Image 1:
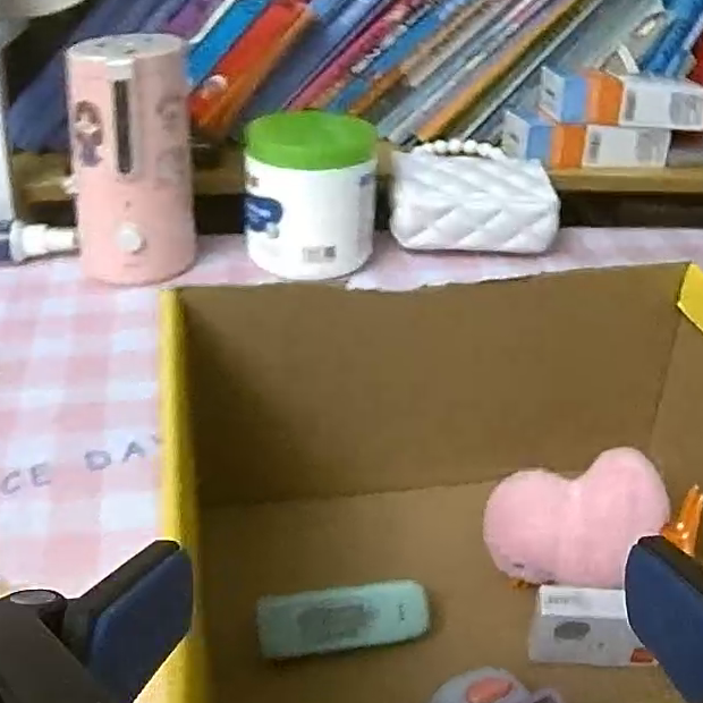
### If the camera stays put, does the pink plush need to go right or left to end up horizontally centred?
left

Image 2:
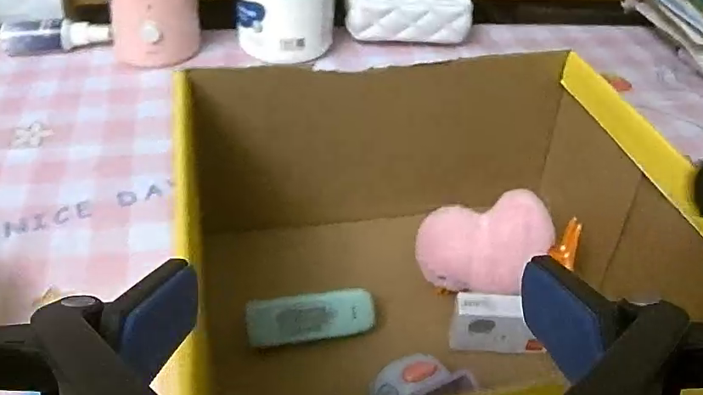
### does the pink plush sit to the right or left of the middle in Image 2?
right

